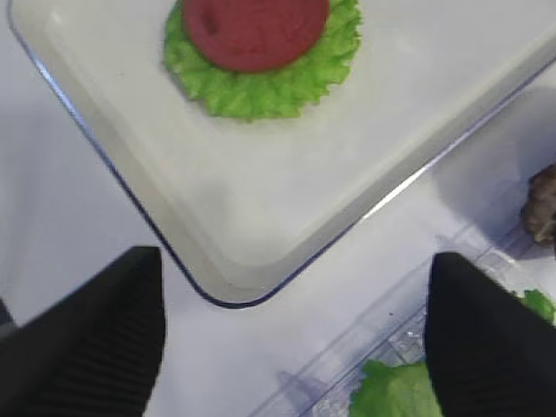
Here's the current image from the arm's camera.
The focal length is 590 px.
Input: The surface at (62, 370) is how far from the surface at (387, 274)? Give it in inches.
Output: 10 inches
Input: Estimate the camera's range to the surface at (86, 358). Give it in inches.
Output: 3 inches
Input: depth of the surface at (62, 370)
Give it in inches.
Output: 3 inches
Input: How far does the surface at (500, 100) lie from the point of view of this shot? Give it in inches.
Output: 13 inches
Input: distance from camera to the surface at (229, 176)? Give it in inches.
Output: 13 inches
Input: From the camera, how far is the surface at (97, 246)? Give it in inches.
Output: 14 inches
Input: The surface at (97, 246) is how far from the surface at (500, 100)? Give it in inches.
Output: 9 inches
